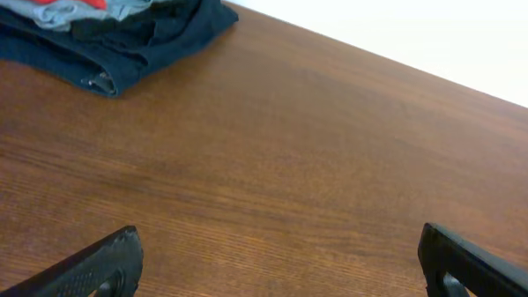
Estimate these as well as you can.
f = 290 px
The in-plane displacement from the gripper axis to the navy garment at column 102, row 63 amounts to 0.159 metres to the left and 0.021 metres up.
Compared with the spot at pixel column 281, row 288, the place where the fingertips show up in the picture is higher.
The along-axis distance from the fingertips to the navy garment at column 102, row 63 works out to 0.184 metres.
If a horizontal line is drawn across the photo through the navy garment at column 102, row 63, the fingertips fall below it.
